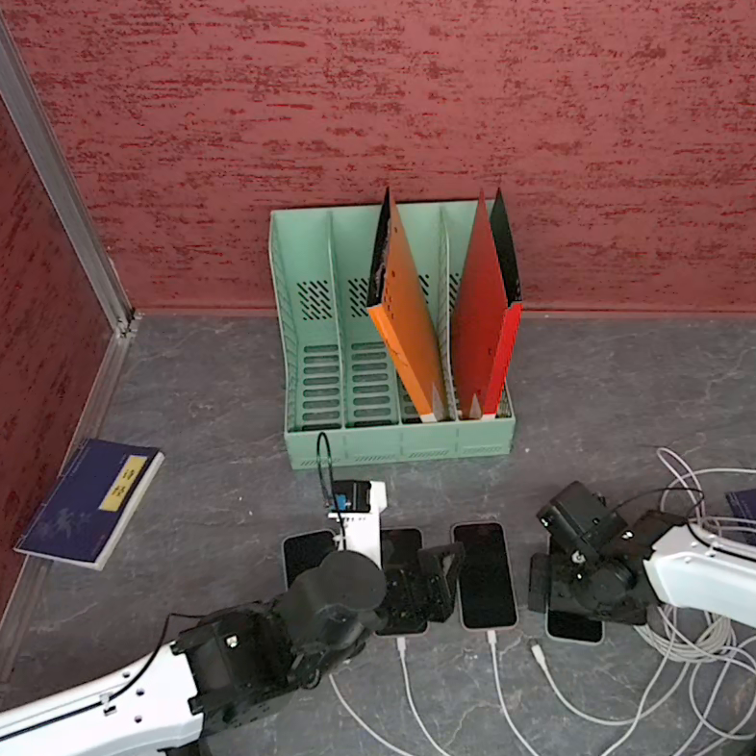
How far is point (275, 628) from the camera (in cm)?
56.9
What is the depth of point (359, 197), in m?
1.076
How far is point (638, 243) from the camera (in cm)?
115.6
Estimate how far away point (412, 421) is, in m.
0.982
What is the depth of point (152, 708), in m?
0.500
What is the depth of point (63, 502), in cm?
98.7
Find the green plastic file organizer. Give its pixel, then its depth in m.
(348, 401), 1.112 m
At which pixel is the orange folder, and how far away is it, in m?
(400, 314), 0.858 m
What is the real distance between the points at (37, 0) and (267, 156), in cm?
33.0
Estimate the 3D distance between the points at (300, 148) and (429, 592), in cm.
67.3
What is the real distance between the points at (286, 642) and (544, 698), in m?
0.414
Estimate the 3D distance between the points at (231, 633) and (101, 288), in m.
0.826
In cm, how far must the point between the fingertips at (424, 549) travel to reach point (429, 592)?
9.8
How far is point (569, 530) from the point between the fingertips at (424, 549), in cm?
15.6
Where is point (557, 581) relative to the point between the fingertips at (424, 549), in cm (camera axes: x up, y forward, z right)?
-5.4, 6.7, 15.6
